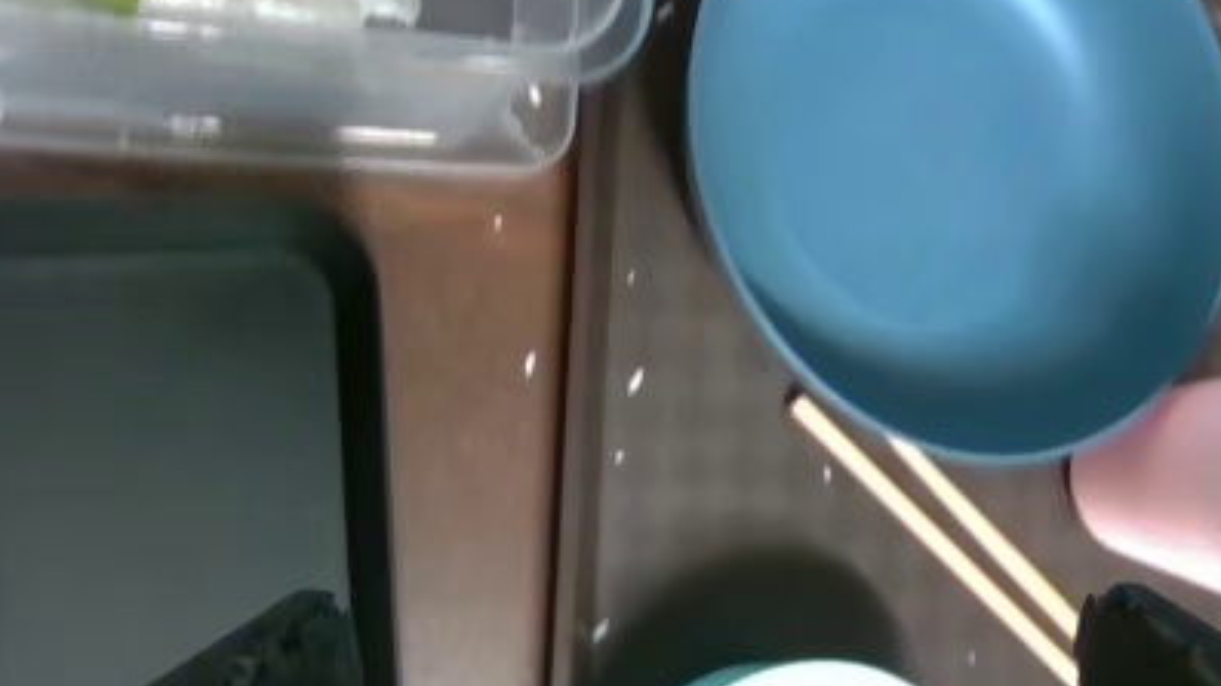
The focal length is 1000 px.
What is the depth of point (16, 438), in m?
0.249
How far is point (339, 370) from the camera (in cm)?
27.9
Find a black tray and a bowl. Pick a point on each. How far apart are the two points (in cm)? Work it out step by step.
Black tray: pixel (50, 392), depth ≈ 25.3 cm
Bowl: pixel (961, 118), depth ≈ 35.9 cm
Difference across the image ≈ 27.3 cm
Depth difference = 35.9 - 25.3 = 10.6 cm
Distance = √(difference across the image² + depth difference²) = √(27.3² + 10.6²) = 29.3 cm
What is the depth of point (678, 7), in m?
0.326
